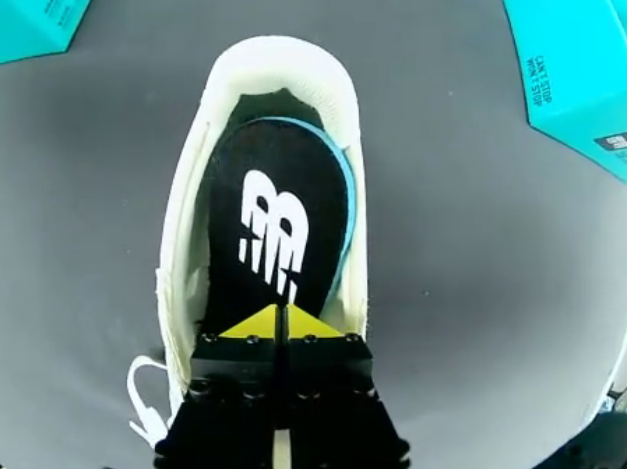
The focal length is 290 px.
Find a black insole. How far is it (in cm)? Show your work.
Location: (293, 210)
Endpoints: (208, 225), (346, 229)
Span in pixels = sqrt((346 - 208)^2 + (229 - 225)^2) = 138 px
Physical span: about 5.1 cm
Distance = focal length * physical span / span in pixels = 290 * 5.1 / 138 = 10.7 cm
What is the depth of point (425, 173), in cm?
19.4
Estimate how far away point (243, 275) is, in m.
0.11
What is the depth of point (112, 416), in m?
0.17
